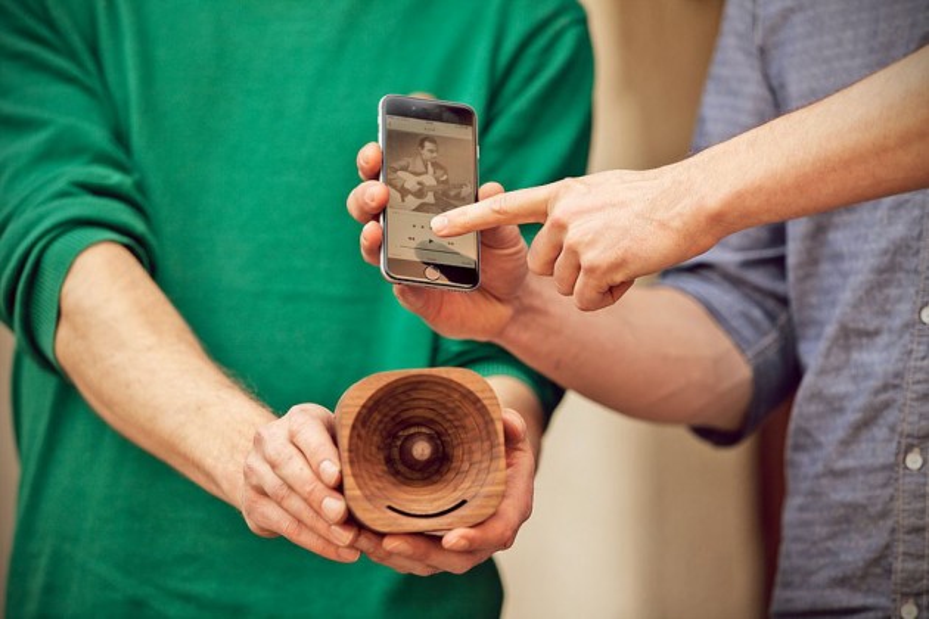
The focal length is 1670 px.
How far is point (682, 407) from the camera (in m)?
1.637
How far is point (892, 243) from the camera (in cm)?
152.1
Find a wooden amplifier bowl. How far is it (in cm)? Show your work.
Location: (420, 450)
Edge pixels: (338, 442), (503, 457)
Size in pixels = sqrt((503 - 338)^2 + (457 - 442)^2) = 166 px
Actual size ≈ 12.0 cm
Distance = focal length * actual size / size in pixels = 1670 * 12.0 / 166 = 120.7 cm
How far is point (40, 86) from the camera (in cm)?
149.1
